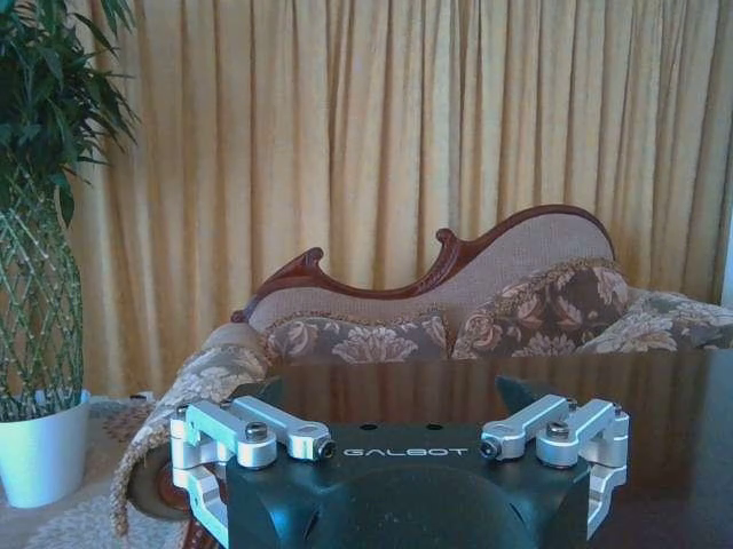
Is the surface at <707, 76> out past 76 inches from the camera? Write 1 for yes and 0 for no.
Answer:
1
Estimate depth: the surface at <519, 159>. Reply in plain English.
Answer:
The surface at <519, 159> is at a depth of 2.522 metres.
